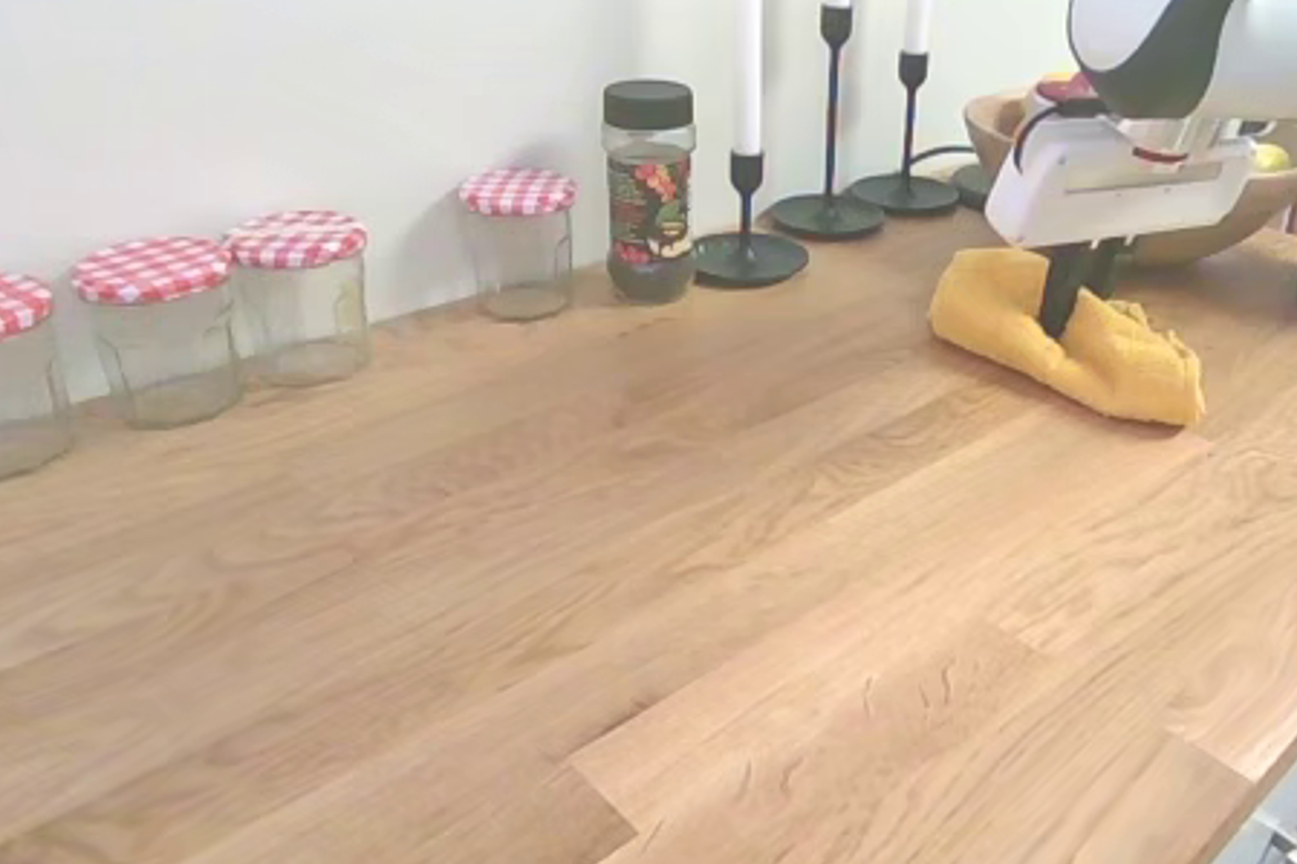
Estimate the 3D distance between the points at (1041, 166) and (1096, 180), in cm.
5.2
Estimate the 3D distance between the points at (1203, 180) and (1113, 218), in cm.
7.5
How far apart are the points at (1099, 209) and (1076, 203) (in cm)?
2.3
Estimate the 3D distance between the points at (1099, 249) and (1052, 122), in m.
0.121
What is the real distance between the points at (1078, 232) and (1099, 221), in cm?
1.6
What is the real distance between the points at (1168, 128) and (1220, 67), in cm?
14.0
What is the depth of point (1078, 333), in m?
0.807
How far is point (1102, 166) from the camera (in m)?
0.695
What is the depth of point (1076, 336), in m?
0.808
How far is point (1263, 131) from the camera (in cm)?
72.8
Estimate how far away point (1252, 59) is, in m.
0.538
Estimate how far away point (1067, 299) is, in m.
0.780
